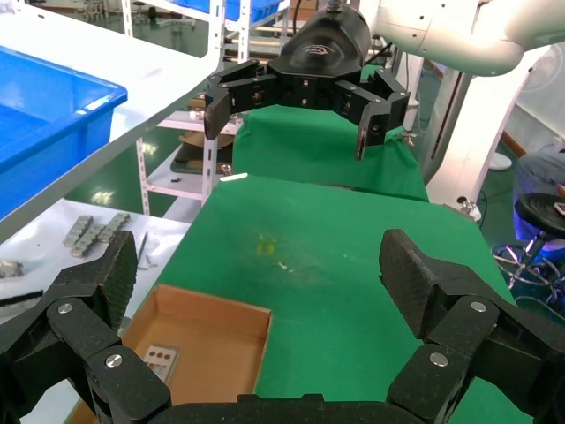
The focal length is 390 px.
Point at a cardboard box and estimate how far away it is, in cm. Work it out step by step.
Pixel: (217, 331)
Endpoints: (124, 333), (260, 366)
Size in the image = √((260 − 124)² + (366 − 333)²) = 140 px
True size ≈ 19.3 cm
Depth = focal length × true size / size in the image = 390 × 19.3 / 140 = 53.8 cm
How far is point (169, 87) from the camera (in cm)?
65.8
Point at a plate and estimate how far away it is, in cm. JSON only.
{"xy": [160, 360], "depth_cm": 52.2}
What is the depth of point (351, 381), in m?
0.525
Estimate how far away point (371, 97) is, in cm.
27.1
